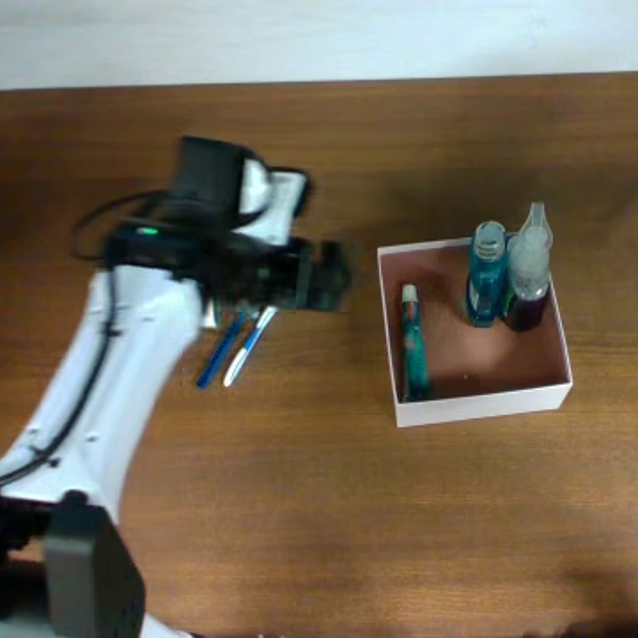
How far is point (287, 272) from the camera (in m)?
0.730
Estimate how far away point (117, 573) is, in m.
0.446
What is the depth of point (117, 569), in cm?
44.5
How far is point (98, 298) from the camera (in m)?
0.532
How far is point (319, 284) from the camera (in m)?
0.741
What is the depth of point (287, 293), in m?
0.730
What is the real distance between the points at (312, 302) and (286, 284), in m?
0.030
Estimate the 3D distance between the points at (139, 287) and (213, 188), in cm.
12.1
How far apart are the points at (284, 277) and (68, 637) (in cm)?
36.9
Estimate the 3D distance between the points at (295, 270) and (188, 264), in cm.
18.2
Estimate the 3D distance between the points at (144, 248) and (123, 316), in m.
0.063
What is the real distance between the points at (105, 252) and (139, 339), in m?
0.086
